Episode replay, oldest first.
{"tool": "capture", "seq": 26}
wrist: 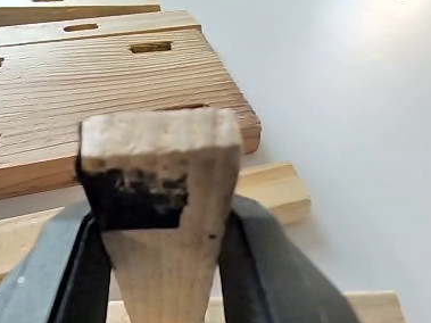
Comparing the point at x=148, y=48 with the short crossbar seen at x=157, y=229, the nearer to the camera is the short crossbar seen at x=157, y=229.
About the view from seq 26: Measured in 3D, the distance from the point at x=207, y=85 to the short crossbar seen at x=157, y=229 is 0.189 m.
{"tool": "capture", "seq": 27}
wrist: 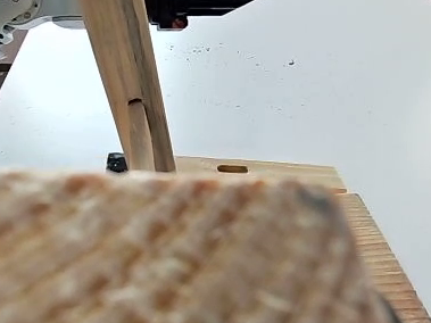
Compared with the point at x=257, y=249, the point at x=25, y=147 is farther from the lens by 0.296 m.
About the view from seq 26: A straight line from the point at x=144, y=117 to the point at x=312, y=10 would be 0.383 m long.
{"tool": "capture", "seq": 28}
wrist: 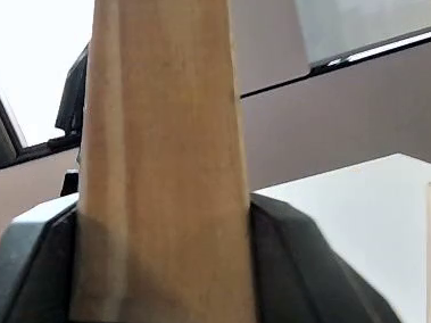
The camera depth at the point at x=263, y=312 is 0.076 m.
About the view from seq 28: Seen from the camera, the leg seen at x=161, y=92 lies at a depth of 0.090 m.
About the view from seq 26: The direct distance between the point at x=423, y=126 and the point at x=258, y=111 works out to 0.124 m.
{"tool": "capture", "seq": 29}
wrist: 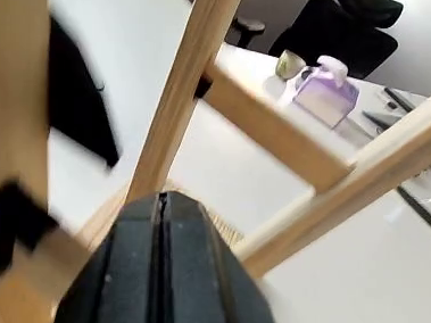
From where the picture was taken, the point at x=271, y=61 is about 0.829 m away.
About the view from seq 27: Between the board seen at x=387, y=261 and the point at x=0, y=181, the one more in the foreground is the point at x=0, y=181.
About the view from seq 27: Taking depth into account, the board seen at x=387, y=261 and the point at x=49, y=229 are 0.253 m apart.
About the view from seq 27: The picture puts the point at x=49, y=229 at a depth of 0.064 m.
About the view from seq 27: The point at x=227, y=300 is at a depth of 0.060 m.
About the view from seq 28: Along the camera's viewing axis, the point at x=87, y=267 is 0.074 m out.
